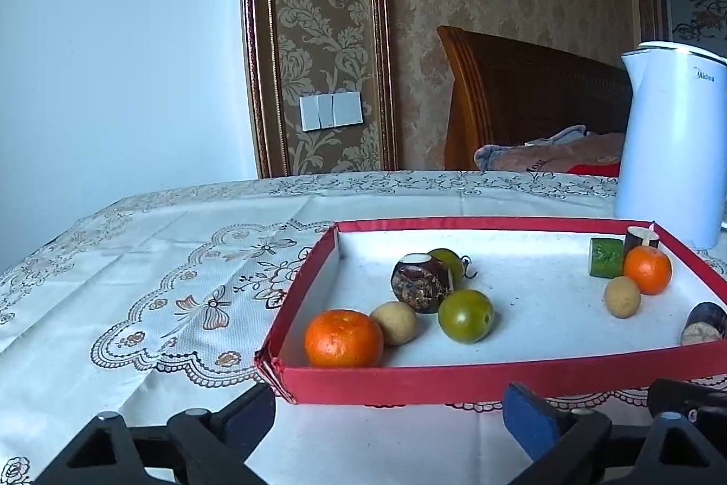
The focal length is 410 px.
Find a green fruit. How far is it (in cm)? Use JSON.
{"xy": [464, 318], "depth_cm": 24.4}
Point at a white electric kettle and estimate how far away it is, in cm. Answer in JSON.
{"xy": [679, 178], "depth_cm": 35.9}
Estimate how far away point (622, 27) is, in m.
1.829
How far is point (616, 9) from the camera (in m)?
1.738
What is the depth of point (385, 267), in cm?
35.5
